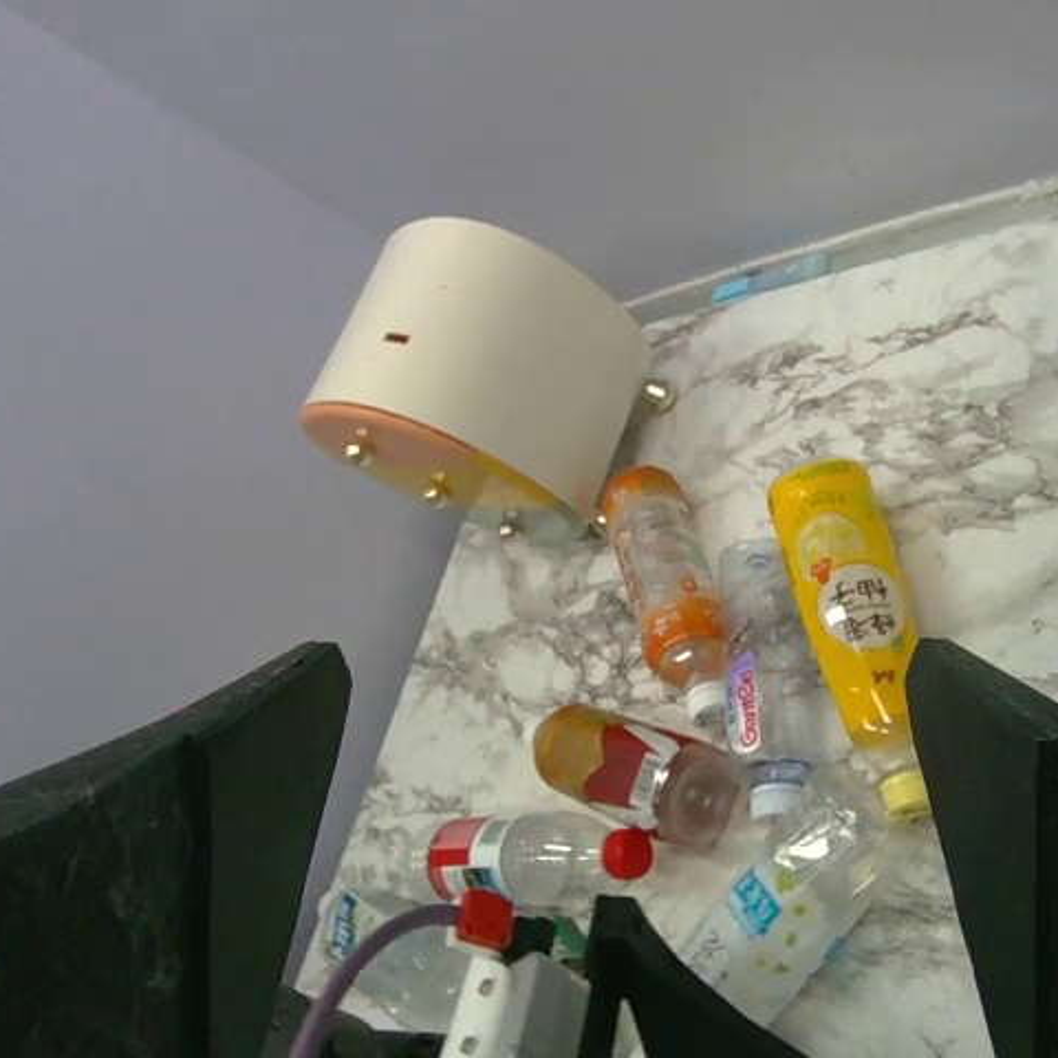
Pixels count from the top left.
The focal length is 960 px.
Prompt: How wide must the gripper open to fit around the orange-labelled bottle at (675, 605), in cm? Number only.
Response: 5.8

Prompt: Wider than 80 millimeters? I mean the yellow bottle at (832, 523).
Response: no

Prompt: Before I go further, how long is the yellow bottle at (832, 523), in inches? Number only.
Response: 8.5

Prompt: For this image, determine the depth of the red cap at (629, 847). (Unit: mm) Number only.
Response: 608

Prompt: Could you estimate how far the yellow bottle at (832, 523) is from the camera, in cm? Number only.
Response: 57.0

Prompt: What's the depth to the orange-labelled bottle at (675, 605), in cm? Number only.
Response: 64.2

